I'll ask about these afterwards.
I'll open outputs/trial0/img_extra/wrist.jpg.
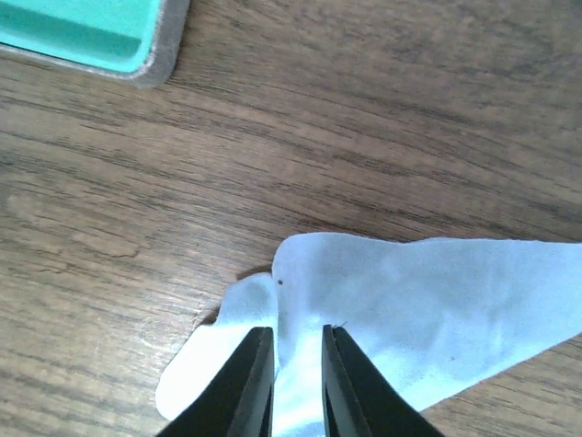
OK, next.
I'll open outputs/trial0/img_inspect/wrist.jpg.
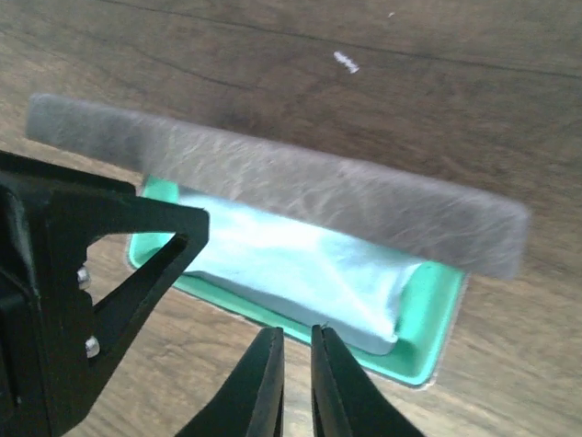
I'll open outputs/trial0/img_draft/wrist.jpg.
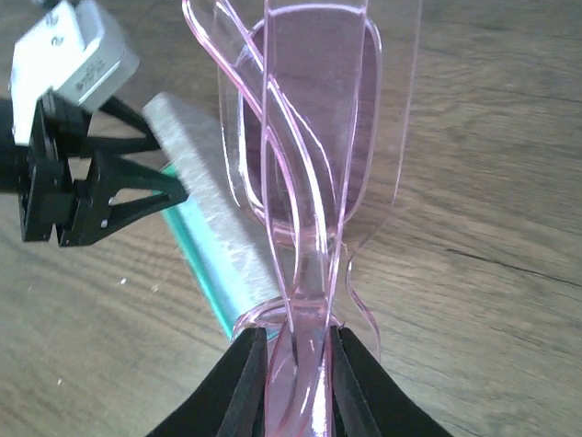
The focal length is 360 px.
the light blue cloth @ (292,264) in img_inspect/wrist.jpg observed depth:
0.172 metres
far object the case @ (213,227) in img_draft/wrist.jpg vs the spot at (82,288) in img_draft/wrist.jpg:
The spot at (82,288) in img_draft/wrist.jpg
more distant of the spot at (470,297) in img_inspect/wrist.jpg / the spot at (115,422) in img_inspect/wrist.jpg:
The spot at (115,422) in img_inspect/wrist.jpg
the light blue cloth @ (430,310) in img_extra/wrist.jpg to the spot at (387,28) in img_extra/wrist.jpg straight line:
0.083 metres
